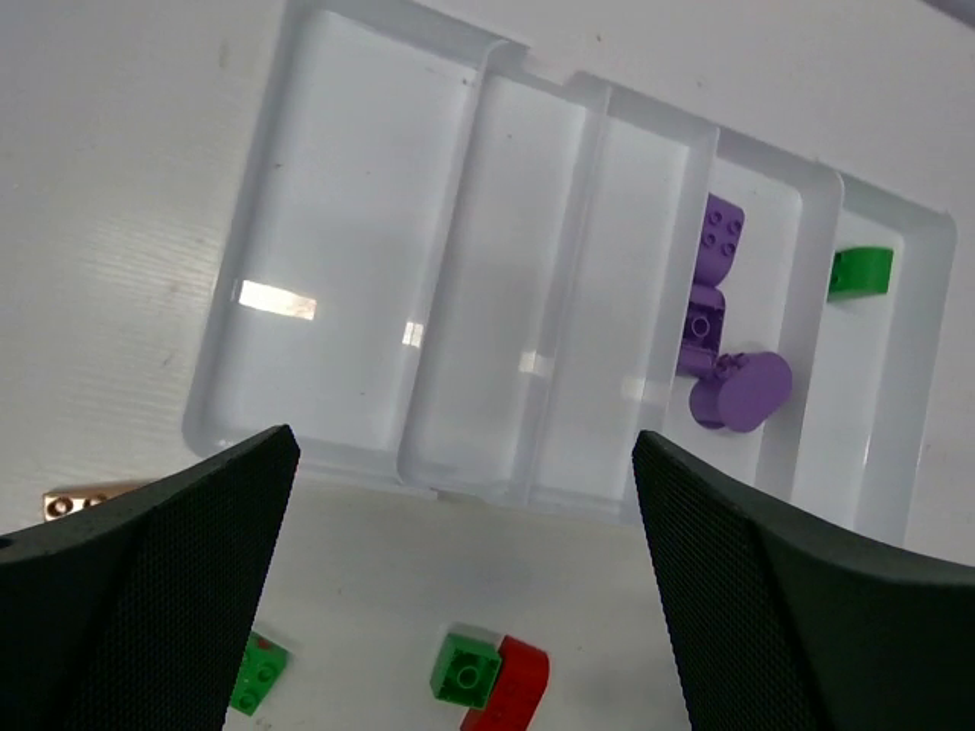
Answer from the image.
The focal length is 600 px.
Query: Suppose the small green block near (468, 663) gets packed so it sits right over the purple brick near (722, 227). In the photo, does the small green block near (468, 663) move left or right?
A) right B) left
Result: A
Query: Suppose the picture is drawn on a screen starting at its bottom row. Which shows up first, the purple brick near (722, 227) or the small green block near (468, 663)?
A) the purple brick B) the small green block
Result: B
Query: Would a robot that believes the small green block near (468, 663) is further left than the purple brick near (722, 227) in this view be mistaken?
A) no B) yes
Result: A
